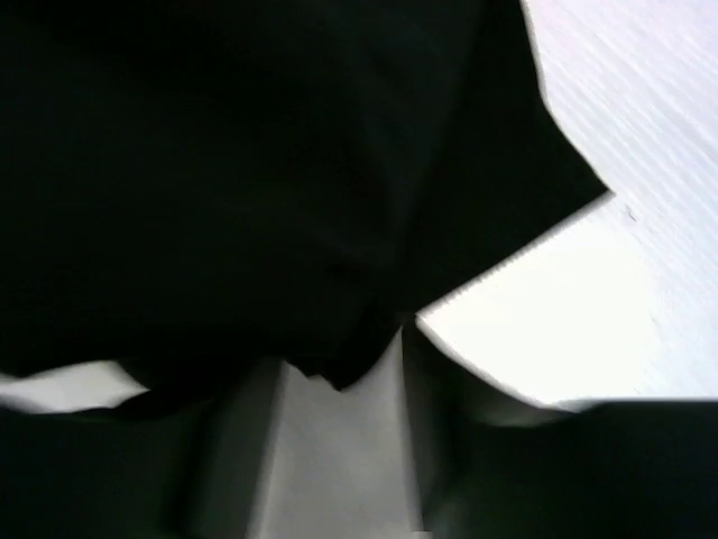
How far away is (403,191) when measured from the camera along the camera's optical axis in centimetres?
17.8

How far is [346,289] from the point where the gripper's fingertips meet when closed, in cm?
2.0

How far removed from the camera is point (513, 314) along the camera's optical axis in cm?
18.1

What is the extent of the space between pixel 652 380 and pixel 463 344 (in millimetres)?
73

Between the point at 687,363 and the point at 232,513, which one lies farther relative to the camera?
the point at 687,363

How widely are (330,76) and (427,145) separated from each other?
49 mm

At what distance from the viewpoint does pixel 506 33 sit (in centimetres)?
19.5

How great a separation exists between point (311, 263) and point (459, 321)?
69mm

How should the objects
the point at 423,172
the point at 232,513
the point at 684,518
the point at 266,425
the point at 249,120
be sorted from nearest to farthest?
the point at 684,518 < the point at 232,513 < the point at 266,425 < the point at 249,120 < the point at 423,172

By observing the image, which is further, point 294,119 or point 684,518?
point 294,119

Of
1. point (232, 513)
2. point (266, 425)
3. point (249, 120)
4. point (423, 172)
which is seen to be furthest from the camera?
point (423, 172)

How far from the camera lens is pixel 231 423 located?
0.300ft

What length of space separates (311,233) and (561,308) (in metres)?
0.105

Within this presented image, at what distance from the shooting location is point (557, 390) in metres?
0.174

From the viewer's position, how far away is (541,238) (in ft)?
0.598

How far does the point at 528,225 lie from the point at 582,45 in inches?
3.33

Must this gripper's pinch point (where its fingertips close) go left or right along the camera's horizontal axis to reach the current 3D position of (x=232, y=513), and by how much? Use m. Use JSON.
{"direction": "left", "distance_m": 0.021}

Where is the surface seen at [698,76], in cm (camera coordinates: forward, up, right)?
(18.1, 8.3, 14.1)

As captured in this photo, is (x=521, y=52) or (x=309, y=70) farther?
(x=521, y=52)

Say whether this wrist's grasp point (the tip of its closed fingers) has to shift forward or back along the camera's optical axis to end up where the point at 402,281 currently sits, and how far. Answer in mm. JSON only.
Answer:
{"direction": "forward", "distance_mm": 33}

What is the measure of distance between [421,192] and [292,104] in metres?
0.063

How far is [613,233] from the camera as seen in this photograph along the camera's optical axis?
17.8 cm

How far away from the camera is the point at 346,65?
0.548ft

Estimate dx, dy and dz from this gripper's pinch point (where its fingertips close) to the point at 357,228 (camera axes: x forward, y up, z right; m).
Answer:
(0.020, 0.035, 0.006)

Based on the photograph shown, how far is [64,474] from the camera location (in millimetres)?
45

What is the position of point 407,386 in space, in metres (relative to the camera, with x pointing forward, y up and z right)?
(0.127, -0.032, 0.014)

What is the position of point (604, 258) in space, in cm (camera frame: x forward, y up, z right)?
(17.8, 0.7, 10.0)
